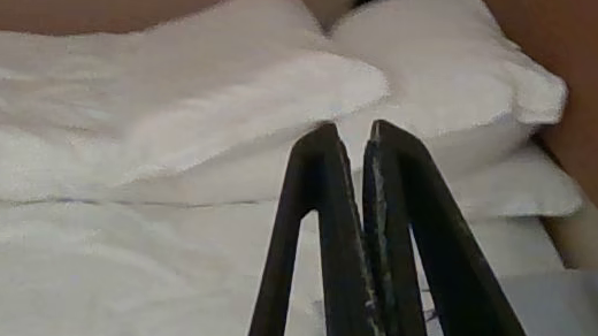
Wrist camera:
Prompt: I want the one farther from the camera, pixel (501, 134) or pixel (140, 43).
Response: Pixel (140, 43).

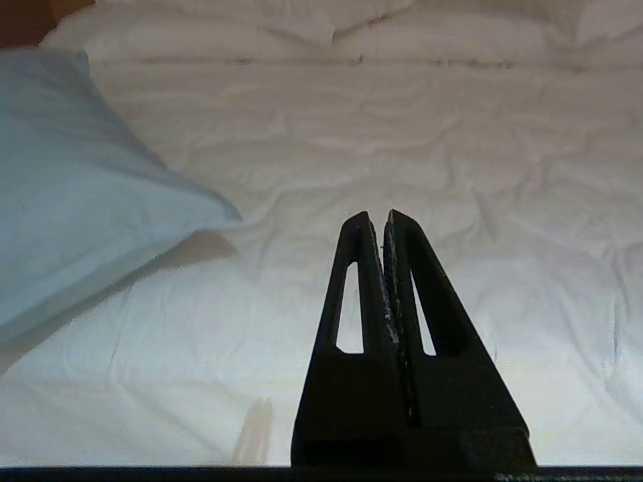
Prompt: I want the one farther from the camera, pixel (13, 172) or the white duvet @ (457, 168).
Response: The white duvet @ (457, 168).

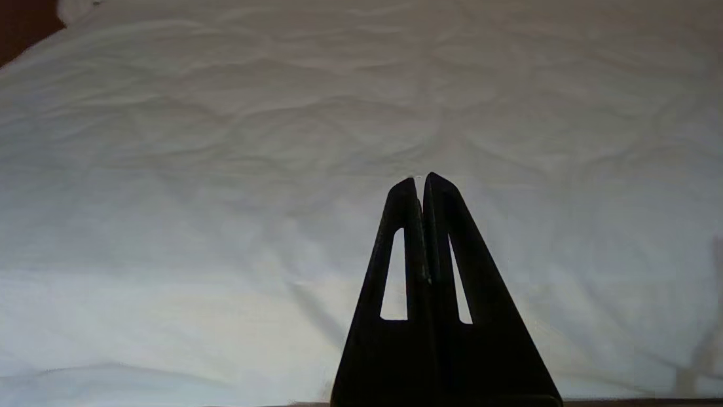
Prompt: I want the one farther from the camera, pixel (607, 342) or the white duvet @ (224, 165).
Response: The white duvet @ (224, 165).

